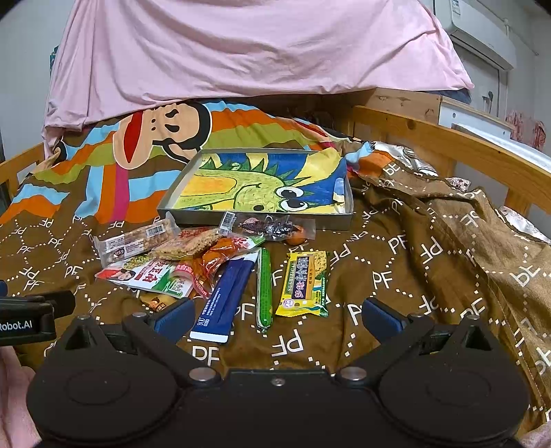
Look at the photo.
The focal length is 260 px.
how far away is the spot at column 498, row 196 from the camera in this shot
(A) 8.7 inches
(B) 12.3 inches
(B) 12.3 inches

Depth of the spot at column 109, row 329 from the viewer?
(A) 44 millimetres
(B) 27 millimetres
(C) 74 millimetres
(C) 74 millimetres

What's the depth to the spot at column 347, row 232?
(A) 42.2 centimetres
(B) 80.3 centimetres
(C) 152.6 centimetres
(A) 42.2 centimetres

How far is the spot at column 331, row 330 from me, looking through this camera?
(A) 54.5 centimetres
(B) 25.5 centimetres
(B) 25.5 centimetres

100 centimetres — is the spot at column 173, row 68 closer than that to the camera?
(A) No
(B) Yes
(B) Yes

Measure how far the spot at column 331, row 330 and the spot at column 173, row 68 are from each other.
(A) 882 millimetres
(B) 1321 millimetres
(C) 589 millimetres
(A) 882 millimetres

